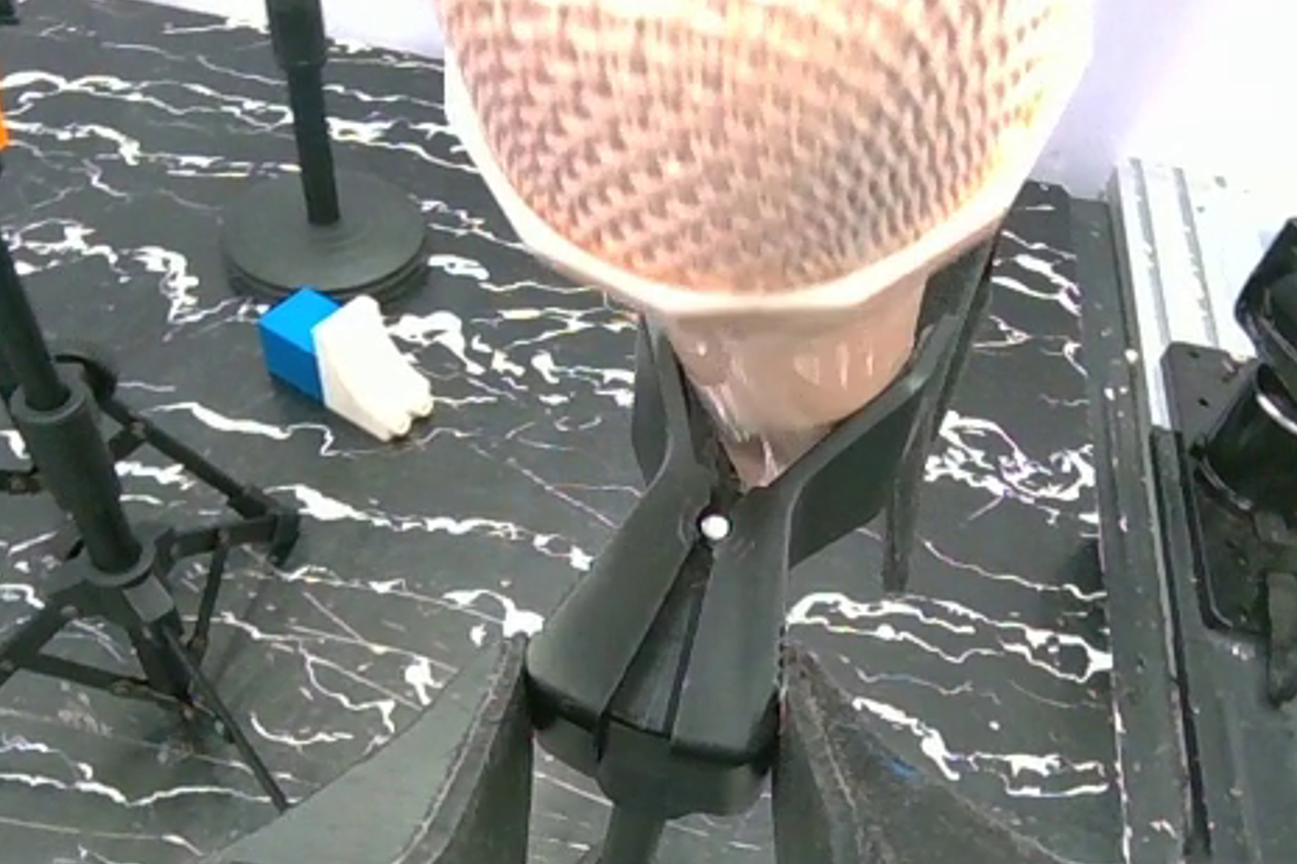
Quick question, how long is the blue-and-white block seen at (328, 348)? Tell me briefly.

84 mm, roughly.

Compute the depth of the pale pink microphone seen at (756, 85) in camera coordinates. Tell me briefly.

Around 87 mm.

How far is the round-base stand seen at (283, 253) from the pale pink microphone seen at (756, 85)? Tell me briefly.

I'd say 531 mm.

